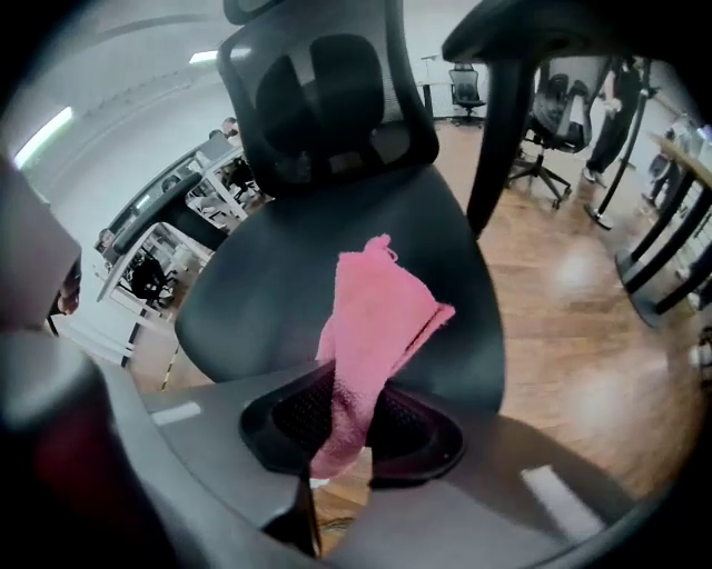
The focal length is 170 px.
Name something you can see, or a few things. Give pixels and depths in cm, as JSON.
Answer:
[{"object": "pink cloth", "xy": [376, 317], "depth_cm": 9.2}]

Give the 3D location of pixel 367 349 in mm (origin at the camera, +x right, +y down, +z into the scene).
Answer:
(5, 37, 87)

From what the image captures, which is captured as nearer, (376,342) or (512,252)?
(376,342)

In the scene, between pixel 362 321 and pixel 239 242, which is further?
pixel 239 242

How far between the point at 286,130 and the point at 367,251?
1.271ft

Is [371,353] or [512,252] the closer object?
[371,353]

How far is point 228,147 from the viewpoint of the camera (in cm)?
111.5

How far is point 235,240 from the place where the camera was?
1.089ft

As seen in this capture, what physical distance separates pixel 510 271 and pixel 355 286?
31.88 inches

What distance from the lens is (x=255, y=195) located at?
80.62 inches

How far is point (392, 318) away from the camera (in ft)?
0.296

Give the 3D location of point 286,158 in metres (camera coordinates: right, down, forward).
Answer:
(-0.166, -0.288, 0.324)

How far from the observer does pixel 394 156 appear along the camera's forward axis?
0.291 m

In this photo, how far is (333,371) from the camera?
90 millimetres

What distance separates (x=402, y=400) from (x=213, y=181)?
1.814 meters

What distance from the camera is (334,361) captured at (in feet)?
0.308

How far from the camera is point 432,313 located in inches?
3.67

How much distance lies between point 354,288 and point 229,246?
0.374 m
